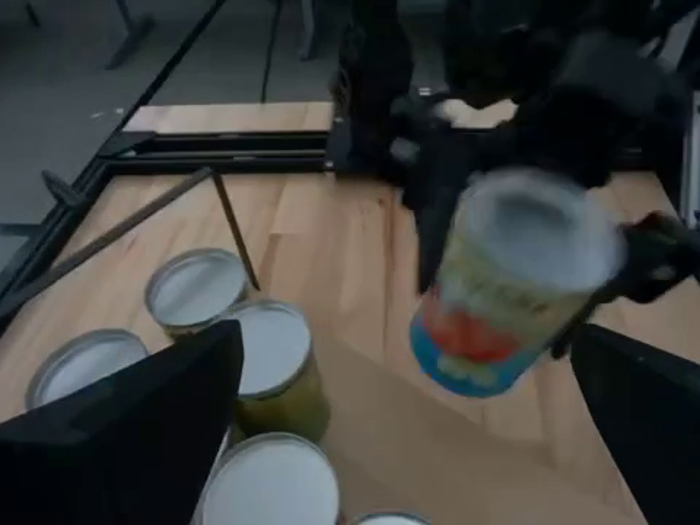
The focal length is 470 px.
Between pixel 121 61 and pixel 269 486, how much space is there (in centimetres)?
350.7

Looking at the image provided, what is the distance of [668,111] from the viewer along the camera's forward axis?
0.686 feet

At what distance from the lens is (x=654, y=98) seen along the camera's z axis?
0.672 feet

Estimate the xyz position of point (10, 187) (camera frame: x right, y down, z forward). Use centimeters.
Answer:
(-156.5, -34.7, 225.9)

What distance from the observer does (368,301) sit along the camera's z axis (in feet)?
1.569

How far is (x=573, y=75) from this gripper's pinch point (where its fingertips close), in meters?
0.170

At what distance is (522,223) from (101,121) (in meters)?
2.887

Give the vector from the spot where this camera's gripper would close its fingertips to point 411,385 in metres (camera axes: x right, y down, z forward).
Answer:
(0.032, 0.075, 0.253)

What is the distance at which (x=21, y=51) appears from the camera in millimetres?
3330

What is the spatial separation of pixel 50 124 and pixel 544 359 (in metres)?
2.957

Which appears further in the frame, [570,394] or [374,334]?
[374,334]

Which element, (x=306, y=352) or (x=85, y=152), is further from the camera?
(x=85, y=152)

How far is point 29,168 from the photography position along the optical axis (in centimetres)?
235.0

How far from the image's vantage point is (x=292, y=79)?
2.762 metres

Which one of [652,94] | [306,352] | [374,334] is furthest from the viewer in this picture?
[374,334]

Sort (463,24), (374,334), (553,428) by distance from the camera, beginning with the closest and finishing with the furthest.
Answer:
(463,24) → (553,428) → (374,334)

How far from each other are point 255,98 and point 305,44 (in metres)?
0.651

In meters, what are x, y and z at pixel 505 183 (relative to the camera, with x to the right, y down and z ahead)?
(0.068, -0.035, 0.202)

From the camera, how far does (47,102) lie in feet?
9.165

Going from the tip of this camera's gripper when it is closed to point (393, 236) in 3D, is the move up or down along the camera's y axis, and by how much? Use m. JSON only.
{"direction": "up", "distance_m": 0.049}

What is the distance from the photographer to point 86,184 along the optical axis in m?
0.633

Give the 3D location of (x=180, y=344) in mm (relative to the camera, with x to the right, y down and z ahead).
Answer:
(-32, 16, 90)

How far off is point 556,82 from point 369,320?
0.292 metres

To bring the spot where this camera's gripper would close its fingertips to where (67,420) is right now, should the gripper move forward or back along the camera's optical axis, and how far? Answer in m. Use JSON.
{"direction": "back", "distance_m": 0.047}

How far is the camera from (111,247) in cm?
57.0

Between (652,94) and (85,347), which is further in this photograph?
(85,347)

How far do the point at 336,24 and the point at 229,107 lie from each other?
2.831 meters
